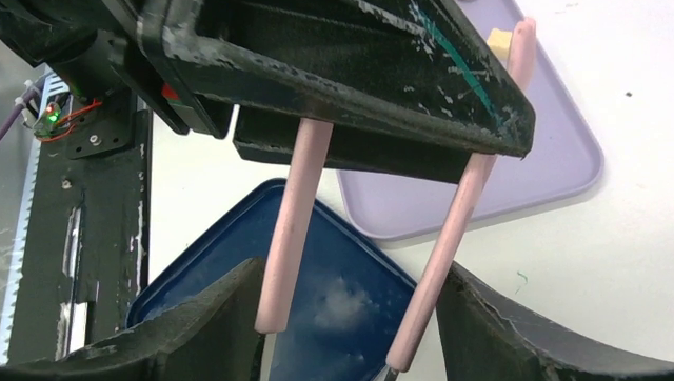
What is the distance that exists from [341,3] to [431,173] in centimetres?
5.9

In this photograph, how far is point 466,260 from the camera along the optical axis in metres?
0.360

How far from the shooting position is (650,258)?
1.102 feet

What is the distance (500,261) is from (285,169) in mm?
208

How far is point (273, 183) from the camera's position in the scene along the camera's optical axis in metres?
0.418

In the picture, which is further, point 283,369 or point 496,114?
point 283,369

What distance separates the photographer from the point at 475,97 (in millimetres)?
105

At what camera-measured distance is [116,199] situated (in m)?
0.444

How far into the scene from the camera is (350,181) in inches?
16.19

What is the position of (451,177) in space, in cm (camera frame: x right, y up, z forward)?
(3.5, 0.4, 13.8)

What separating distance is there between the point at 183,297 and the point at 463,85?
1.108ft

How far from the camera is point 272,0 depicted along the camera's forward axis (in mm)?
100

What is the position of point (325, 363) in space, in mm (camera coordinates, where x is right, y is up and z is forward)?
(-8, -130, 334)

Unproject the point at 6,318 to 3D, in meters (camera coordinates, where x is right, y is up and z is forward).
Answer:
(-0.288, -0.112, 0.398)

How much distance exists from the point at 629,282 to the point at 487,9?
1.022 ft

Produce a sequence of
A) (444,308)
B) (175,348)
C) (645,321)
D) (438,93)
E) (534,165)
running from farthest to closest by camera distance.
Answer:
(534,165)
(645,321)
(444,308)
(438,93)
(175,348)

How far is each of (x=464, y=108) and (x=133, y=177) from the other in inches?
16.49

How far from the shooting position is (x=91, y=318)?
1.269 feet

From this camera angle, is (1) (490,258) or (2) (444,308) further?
(1) (490,258)

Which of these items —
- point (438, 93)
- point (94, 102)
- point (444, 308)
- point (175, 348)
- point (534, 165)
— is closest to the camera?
point (175, 348)

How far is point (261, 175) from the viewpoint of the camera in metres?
0.434

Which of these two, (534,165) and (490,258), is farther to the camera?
(534,165)

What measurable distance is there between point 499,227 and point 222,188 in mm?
252
